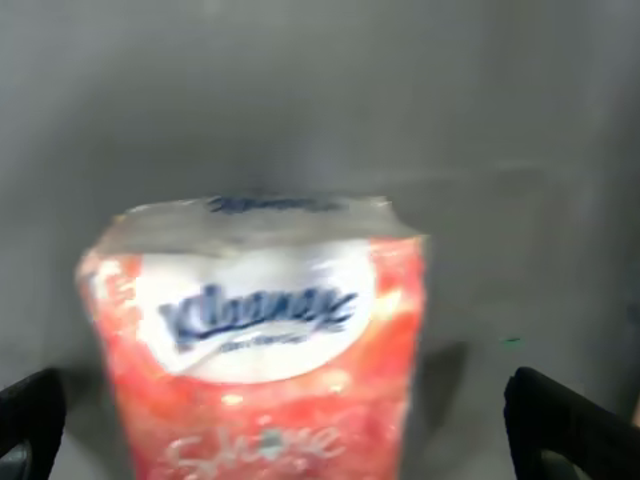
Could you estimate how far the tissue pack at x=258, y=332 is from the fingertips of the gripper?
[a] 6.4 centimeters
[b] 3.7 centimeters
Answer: [b]
